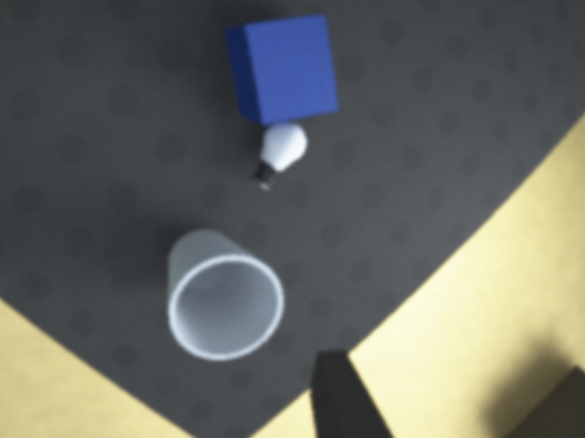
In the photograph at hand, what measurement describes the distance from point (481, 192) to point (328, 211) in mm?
166

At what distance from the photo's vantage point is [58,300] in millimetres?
351

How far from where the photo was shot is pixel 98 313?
1.203 feet

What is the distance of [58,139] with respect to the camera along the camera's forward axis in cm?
31.8

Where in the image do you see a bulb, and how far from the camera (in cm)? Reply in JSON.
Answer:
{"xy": [279, 149], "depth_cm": 35.2}

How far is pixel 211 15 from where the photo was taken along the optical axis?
33.2 cm

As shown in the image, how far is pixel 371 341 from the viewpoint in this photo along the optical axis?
146.0 centimetres

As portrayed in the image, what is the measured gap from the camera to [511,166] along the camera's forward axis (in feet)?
1.554

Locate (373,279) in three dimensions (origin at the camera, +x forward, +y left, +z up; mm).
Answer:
(452, -74, -54)

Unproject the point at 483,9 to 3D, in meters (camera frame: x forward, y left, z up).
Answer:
(0.409, -0.176, 0.189)

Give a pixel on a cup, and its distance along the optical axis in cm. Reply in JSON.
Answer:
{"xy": [220, 296], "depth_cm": 38.1}

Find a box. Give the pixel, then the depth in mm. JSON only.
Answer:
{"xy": [281, 69], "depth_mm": 309}

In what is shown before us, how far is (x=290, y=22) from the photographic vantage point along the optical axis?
30.1 cm

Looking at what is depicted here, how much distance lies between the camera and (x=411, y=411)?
164.3 centimetres
